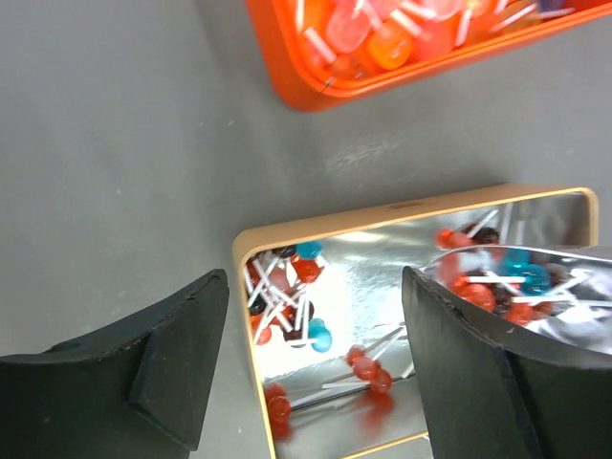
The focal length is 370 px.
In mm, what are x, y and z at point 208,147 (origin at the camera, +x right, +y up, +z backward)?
(-52, 42, -192)

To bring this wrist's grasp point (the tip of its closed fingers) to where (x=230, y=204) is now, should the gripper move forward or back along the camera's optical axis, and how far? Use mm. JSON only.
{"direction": "forward", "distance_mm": 50}

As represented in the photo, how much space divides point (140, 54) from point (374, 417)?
0.231m

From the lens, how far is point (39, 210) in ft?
0.580

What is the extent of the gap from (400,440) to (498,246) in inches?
4.46

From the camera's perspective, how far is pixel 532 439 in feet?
0.208

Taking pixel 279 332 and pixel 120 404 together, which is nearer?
pixel 120 404

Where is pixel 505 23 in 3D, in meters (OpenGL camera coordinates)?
(0.111, 0.118, -0.211)

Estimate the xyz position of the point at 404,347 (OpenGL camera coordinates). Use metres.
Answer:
(0.061, -0.076, -0.242)

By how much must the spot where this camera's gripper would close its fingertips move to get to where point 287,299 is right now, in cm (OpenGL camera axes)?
(-1.4, -1.9, -5.3)

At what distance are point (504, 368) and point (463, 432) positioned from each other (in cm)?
3.0

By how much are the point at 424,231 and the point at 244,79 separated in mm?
136

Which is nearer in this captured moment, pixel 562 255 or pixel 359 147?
pixel 562 255

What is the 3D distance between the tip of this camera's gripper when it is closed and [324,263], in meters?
0.067

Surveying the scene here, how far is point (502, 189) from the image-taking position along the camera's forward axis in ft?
0.739

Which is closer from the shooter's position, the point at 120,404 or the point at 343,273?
the point at 120,404

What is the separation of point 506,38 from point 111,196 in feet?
0.650

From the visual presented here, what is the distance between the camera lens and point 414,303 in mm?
129

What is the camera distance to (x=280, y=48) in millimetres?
154

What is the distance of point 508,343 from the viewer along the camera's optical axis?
0.246 feet

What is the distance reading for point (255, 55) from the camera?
0.624 feet

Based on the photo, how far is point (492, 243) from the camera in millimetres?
231

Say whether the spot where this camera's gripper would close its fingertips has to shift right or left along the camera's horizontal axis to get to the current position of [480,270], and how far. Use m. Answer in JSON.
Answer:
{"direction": "right", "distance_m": 0.082}

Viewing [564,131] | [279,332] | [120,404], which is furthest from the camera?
[564,131]

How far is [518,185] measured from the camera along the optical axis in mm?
234

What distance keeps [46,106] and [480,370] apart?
20.3 centimetres

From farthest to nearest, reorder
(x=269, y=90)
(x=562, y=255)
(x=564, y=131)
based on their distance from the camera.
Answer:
(x=564, y=131) > (x=269, y=90) > (x=562, y=255)
